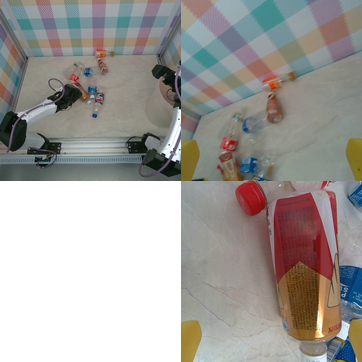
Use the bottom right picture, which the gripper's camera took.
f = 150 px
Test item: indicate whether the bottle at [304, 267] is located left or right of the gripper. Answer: right
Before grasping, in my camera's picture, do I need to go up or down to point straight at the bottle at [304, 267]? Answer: up
